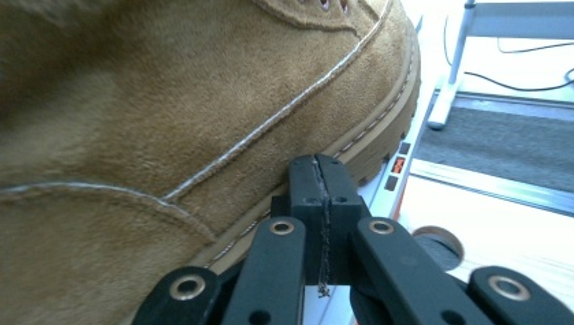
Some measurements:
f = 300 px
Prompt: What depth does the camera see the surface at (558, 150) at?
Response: Around 1103 mm.

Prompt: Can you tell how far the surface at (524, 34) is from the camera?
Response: Around 1223 mm.

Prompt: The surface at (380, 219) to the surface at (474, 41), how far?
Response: Around 2104 mm.

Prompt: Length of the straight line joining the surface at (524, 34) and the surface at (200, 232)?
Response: Around 1621 mm.

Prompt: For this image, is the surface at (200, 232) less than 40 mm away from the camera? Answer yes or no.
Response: No.

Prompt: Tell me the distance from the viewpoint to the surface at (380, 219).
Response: Around 74 mm.

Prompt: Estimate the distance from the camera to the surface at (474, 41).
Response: Around 1727 mm.

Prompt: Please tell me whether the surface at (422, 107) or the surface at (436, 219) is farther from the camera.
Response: The surface at (436, 219).

